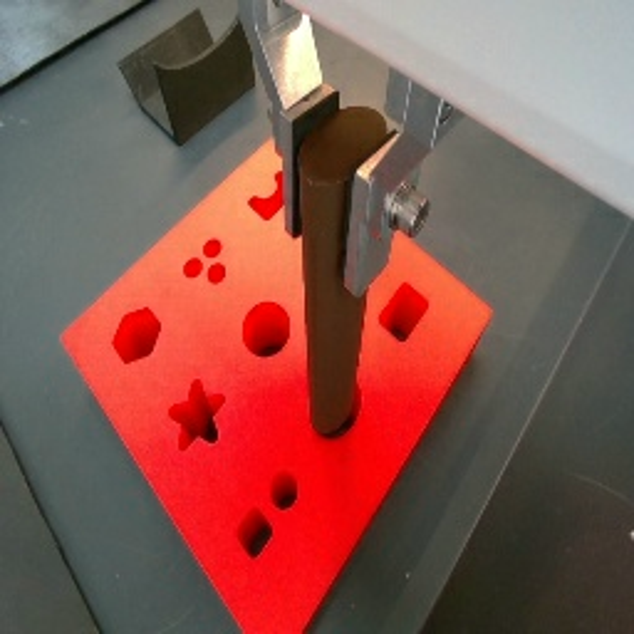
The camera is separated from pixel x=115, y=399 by 26.4 centimeters.
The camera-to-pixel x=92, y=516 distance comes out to 28.2 centimeters.
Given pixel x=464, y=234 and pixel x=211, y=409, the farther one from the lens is pixel x=464, y=234.
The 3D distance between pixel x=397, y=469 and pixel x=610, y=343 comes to 17.4 centimeters.
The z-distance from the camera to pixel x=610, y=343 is 27.5 centimeters.
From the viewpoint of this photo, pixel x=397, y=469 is 24.2 centimeters away.
